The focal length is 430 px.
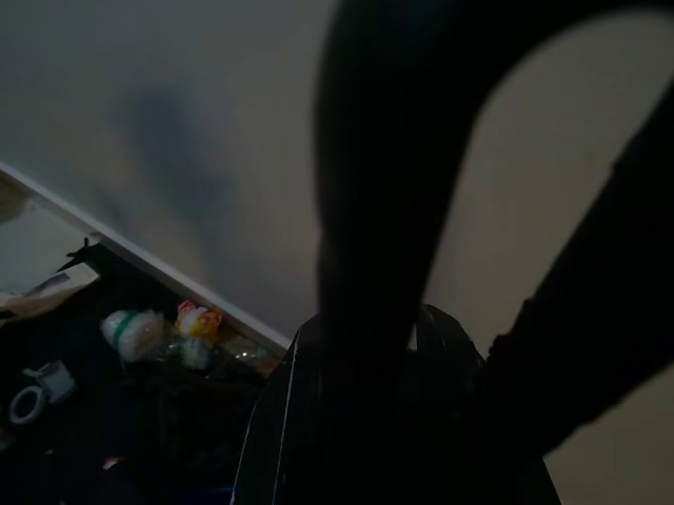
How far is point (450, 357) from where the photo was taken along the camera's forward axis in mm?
83

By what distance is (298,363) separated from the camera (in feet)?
0.266

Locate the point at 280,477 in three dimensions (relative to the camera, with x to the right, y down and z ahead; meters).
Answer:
(-0.008, 0.034, 0.062)

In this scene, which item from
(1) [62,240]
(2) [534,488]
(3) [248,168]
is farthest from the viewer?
(1) [62,240]

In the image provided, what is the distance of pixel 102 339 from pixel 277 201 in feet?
1.808

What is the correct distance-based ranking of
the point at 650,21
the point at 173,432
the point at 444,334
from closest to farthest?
the point at 444,334 → the point at 650,21 → the point at 173,432

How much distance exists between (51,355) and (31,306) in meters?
0.102

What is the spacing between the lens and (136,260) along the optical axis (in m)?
0.822

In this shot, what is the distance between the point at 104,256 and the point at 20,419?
32.6 centimetres

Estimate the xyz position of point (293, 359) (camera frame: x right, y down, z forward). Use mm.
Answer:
(-8, 22, 83)

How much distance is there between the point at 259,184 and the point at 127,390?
0.504 metres

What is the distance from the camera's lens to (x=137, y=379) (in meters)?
0.700

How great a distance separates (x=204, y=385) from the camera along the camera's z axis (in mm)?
676

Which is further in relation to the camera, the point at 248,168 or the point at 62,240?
the point at 62,240

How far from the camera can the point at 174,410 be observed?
2.171 ft

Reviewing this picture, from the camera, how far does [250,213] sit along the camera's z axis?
0.449 metres

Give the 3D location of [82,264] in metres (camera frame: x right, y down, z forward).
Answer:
(-0.487, 0.033, 0.829)

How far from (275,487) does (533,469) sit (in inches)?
1.58

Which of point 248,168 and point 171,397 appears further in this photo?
point 171,397

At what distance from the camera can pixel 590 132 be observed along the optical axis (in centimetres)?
20.5

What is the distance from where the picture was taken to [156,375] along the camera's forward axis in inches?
27.24

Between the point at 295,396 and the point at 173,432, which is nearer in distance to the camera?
the point at 295,396

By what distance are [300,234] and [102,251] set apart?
0.649 m
